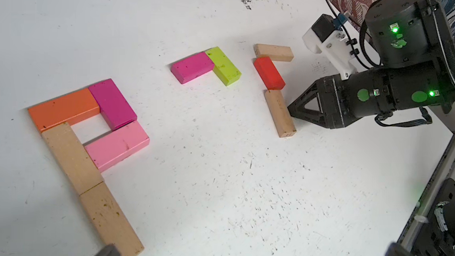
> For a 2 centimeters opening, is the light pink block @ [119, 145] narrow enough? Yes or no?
No.
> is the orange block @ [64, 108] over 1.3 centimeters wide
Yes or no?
Yes.
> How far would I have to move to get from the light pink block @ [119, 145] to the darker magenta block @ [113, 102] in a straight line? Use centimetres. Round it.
About 5 centimeters.
